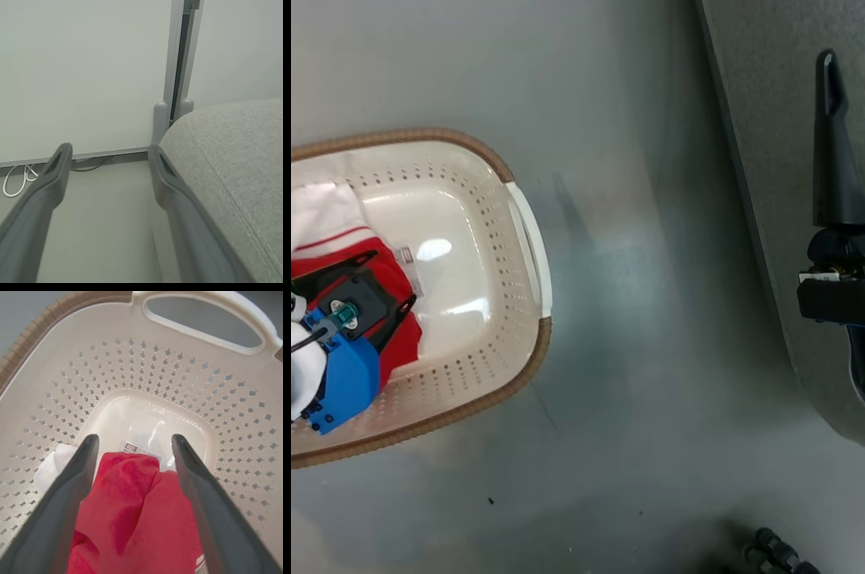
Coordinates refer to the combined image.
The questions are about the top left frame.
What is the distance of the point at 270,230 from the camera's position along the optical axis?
157 millimetres

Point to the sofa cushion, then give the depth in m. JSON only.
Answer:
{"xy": [274, 177], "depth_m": 0.189}

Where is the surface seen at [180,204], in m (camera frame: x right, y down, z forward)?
(0.014, 0.023, 0.075)

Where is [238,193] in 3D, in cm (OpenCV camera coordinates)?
(8.8, 4.7, 18.8)

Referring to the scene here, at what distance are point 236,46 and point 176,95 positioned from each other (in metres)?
0.195

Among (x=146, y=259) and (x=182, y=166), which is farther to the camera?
(x=146, y=259)

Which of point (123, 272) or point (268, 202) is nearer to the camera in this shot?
point (268, 202)

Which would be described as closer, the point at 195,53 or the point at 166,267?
the point at 166,267

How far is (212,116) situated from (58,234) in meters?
0.466

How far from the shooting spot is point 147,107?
58.7 cm

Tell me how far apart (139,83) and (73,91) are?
0.598 feet

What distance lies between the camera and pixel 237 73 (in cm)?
59.2

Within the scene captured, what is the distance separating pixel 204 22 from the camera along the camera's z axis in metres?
0.489

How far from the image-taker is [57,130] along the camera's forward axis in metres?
0.555

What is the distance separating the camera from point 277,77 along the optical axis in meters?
0.629

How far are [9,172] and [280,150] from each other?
30.02 inches

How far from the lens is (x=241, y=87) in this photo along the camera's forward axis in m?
0.625

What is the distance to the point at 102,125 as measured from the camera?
582 mm
